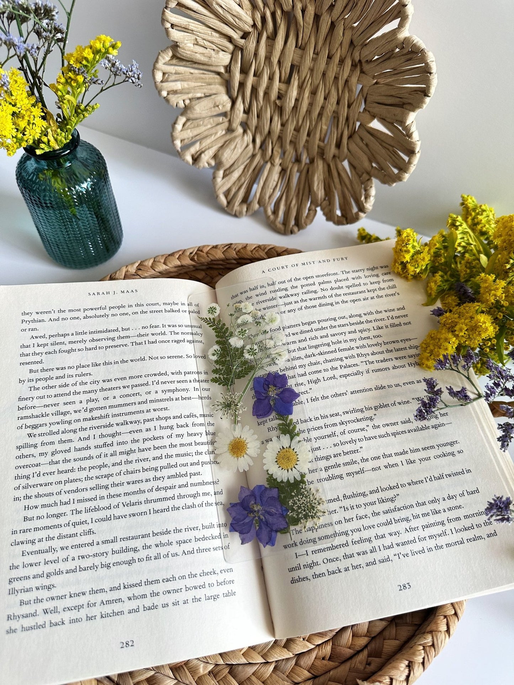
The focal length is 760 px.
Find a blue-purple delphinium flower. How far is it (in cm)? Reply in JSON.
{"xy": [258, 515], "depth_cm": 41.1}
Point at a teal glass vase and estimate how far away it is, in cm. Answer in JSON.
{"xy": [72, 203], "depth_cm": 46.9}
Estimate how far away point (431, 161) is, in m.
0.52
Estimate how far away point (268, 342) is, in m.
0.45
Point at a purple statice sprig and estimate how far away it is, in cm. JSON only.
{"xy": [454, 393], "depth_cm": 43.2}
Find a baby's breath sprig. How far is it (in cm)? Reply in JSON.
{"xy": [242, 351], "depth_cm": 45.2}
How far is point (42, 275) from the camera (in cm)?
52.2
